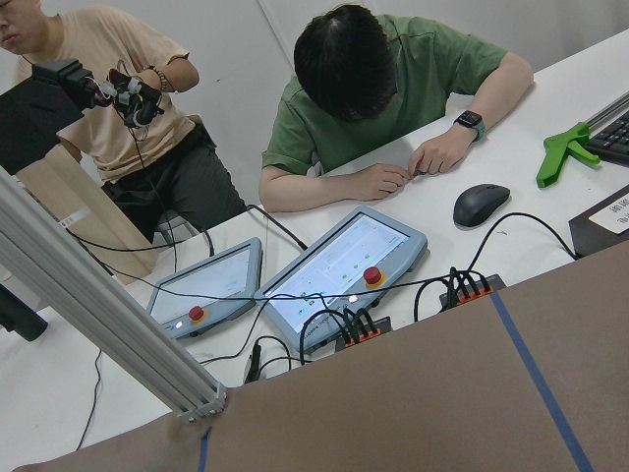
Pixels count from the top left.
Question: Let me know the depth of the point at x=483, y=236. I need it in cm. No need to be exact. Reply in plain English.
Answer: The camera is 77 cm from the point at x=483, y=236.

Question: Which has the larger depth value, the point at x=580, y=154 or the point at x=14, y=97? Reply in plain English.
Answer: Probably the point at x=14, y=97.

Question: Guess how far the point at x=513, y=59 is from the lens. I need it in cm. No need to be exact. Reply in plain English.
Answer: Estimated at 102 cm.

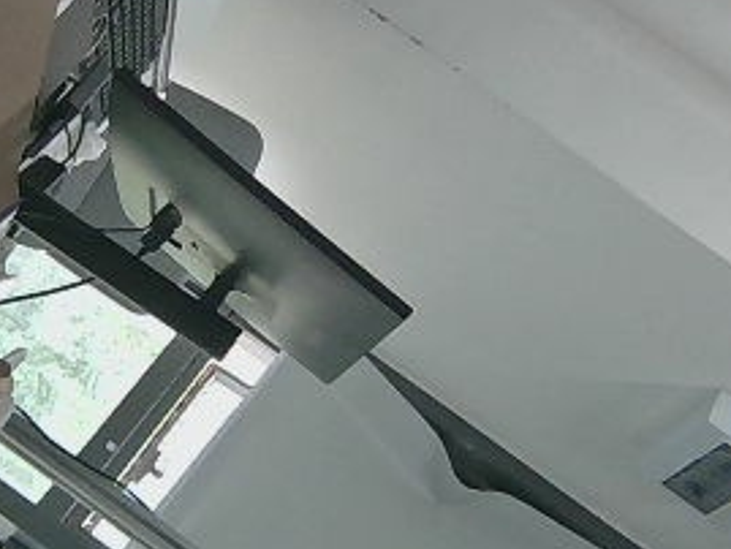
Question: Let me know the depth of the point at x=542, y=52. I need it in cm. No need to be exact. Reply in plain English.
Answer: The camera is 252 cm from the point at x=542, y=52.

Question: Which has the larger depth value, the point at x=324, y=327 or the point at x=672, y=322? Reply in plain English.
Answer: Probably the point at x=672, y=322.

Question: Guess how far the point at x=501, y=23 is from the lens. I need it in cm. No need to be exact. Reply in plain English.
Answer: Estimated at 252 cm.

